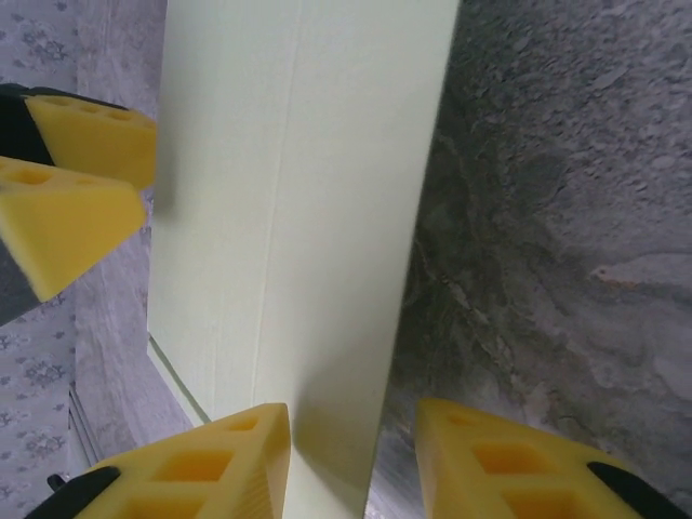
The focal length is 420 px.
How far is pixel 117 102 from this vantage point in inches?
15.24

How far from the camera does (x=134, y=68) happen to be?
1.122 ft

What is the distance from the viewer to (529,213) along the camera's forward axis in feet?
0.322

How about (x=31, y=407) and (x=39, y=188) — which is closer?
(x=39, y=188)

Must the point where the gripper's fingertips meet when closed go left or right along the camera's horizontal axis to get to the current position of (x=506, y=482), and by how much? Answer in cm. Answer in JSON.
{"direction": "right", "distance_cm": 2.2}

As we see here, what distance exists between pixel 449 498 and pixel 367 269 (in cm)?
3.9

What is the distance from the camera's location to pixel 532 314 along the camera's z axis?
98 millimetres

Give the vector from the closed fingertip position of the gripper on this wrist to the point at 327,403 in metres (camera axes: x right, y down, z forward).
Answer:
(-0.005, -0.006, -0.006)

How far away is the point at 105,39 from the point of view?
418mm

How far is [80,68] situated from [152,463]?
61.1cm

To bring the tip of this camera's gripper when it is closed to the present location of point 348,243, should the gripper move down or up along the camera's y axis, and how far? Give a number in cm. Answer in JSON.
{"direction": "up", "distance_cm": 3.8}

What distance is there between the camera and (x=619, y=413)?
3.34 inches

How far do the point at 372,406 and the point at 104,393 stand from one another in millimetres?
478

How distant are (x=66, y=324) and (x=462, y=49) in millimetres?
713

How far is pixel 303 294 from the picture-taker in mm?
92

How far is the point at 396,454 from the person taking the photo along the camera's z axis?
132 millimetres

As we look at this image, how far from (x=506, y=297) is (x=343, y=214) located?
0.049 metres

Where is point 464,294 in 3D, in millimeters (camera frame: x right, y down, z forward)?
(31, 9, 112)

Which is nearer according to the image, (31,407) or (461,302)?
(461,302)

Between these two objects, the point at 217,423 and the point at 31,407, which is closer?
the point at 217,423

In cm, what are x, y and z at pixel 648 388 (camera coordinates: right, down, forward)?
(5.8, 2.5, 8.1)

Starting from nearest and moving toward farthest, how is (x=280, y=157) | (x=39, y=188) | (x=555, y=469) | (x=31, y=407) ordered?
(x=555, y=469)
(x=280, y=157)
(x=39, y=188)
(x=31, y=407)

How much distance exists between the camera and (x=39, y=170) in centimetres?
12.7

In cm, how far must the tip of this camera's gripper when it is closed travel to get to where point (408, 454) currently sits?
4.6

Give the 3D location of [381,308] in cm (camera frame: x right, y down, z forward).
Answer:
(0.6, 0.9, 7.5)

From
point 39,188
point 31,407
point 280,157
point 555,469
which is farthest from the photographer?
point 31,407

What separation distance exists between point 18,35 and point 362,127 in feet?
2.272
